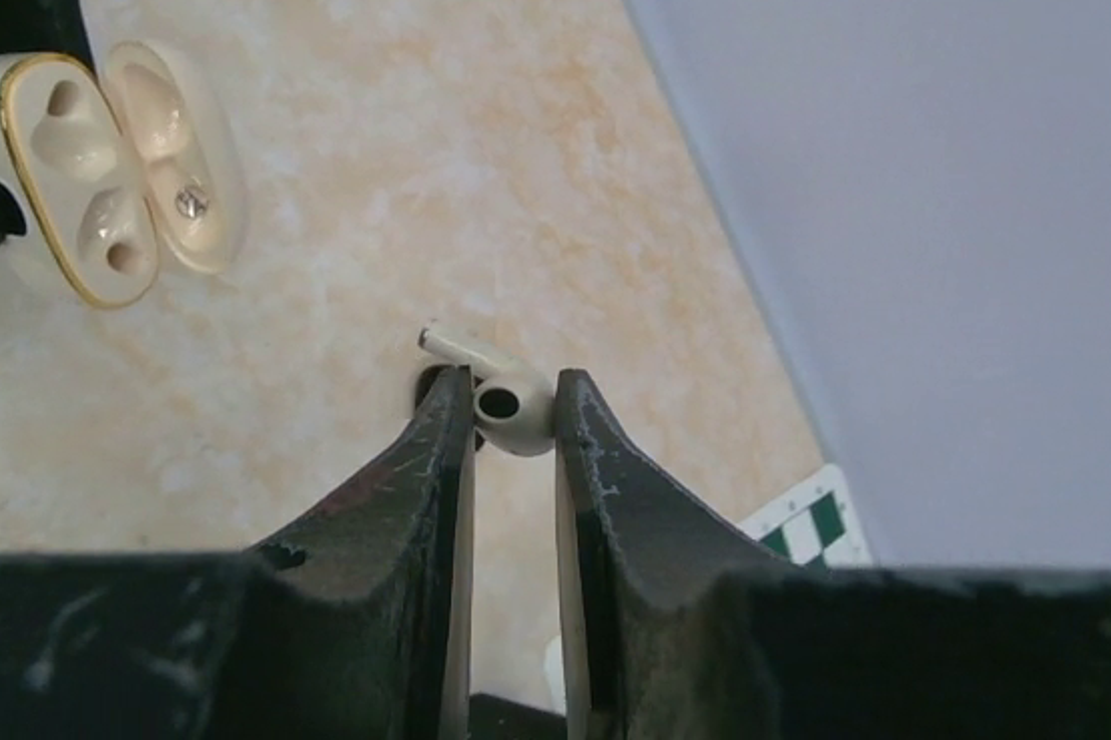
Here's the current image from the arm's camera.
Operator: The lid at (169,113) from the whitish earbud at (516,394), distance?
A: 95 millimetres B: 164 millimetres
Robot: A
Operator: Pick the farther one: the cream charging case or the whitish earbud at (516,394).
A: the cream charging case B: the whitish earbud
Robot: A
Operator: Can u tell how long the lid at (169,113) is
A: 13 millimetres B: 7 millimetres C: 26 millimetres D: 50 millimetres
Robot: D
